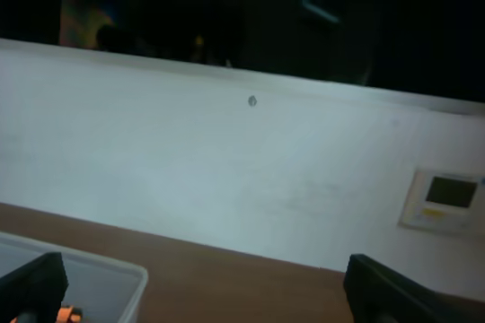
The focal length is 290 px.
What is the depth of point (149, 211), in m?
0.69
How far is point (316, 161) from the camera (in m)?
0.61
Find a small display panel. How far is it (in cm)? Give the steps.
Location: (448, 199)
Edge pixels: (449, 204), (454, 179)
Apparent size = sqrt((454 - 449)^2 + (204 - 179)^2) = 25 px
Actual size ≈ 5.2 cm
Depth = focal length * actual size / apparent size = 290 * 5.2 / 25 = 60.3 cm
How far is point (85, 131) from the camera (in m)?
0.68
